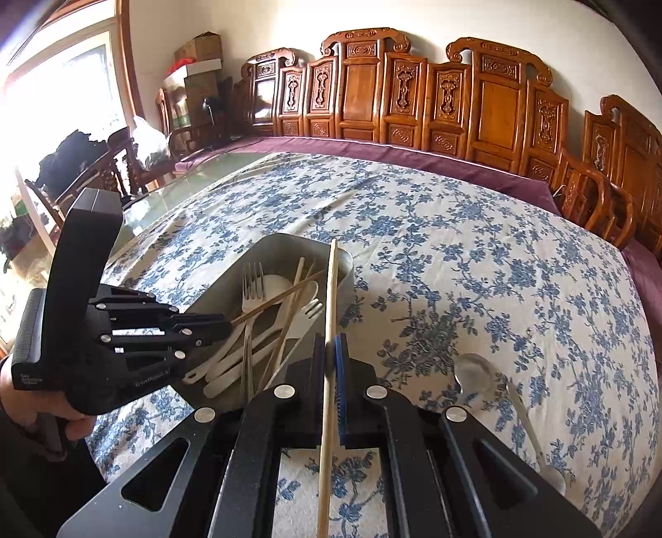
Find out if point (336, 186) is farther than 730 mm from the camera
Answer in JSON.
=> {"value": false}
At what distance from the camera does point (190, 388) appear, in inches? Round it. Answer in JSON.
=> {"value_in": 8}
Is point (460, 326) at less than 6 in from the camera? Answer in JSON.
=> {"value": false}
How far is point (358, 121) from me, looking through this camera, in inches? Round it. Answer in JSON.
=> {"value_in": 46}
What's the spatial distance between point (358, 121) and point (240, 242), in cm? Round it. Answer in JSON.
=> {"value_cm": 113}
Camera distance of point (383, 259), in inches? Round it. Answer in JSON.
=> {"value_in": 13}
